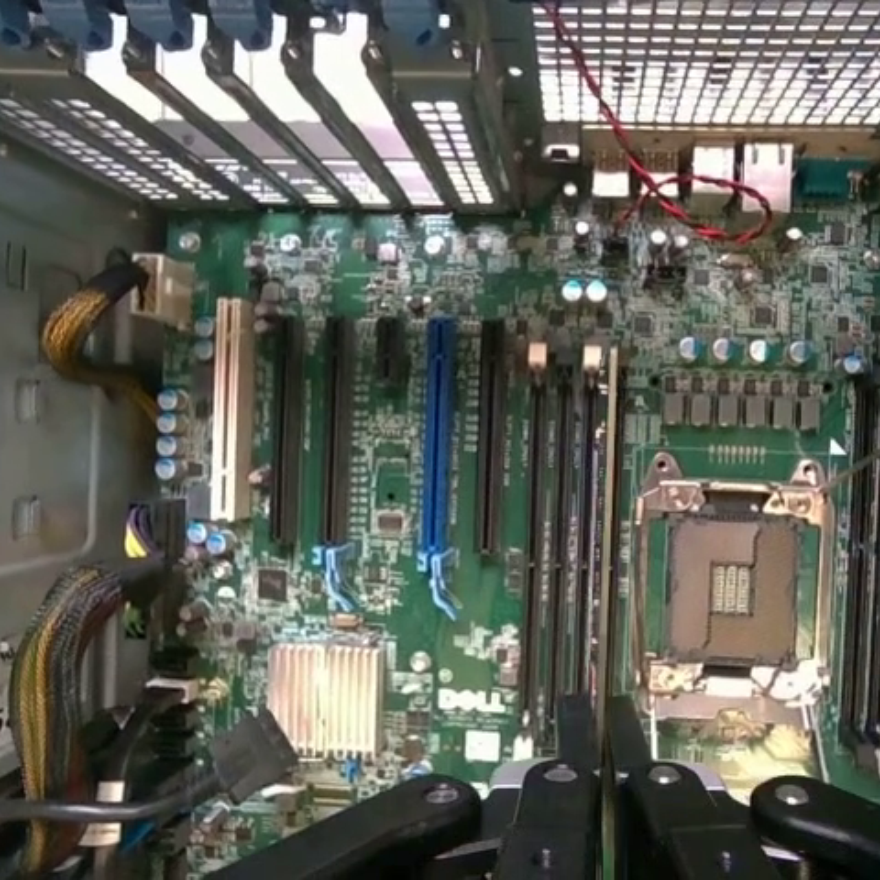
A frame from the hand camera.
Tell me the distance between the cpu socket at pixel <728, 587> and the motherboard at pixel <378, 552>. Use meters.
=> 0.139 m
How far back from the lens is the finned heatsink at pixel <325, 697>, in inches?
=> 11.1 in
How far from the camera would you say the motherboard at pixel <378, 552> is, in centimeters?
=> 29.0 cm
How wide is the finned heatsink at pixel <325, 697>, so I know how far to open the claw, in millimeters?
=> 45 mm
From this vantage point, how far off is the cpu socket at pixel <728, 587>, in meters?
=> 0.280 m
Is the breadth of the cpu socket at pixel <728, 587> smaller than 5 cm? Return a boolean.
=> false
